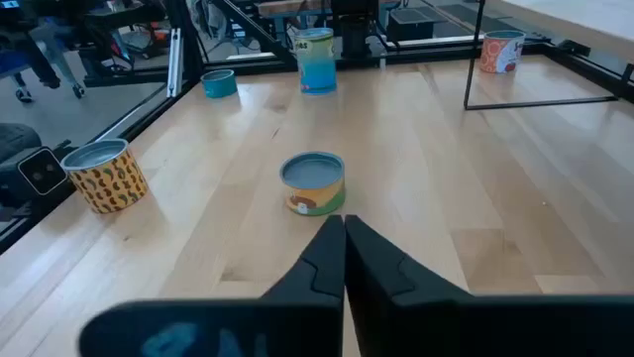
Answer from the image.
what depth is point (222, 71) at about 642mm
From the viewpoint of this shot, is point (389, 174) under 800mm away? yep
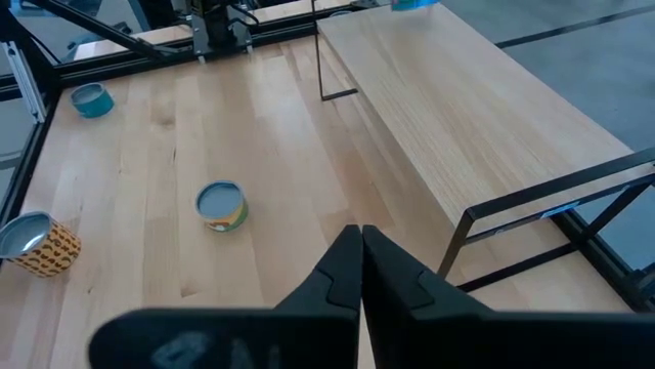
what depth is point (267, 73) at about 688mm
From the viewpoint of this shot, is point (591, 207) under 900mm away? yep
